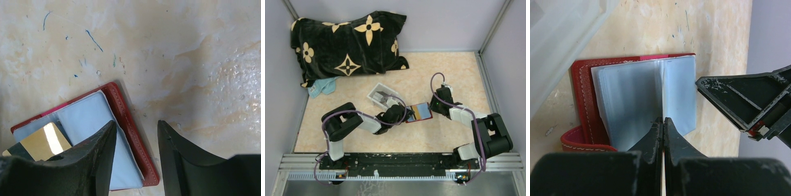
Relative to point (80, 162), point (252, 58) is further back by 5 centimetres.
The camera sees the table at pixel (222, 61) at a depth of 12 centimetres.
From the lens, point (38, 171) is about 4 centimetres away.
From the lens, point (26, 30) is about 18 centimetres away.
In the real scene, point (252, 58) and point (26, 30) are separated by 20 centimetres, point to point.
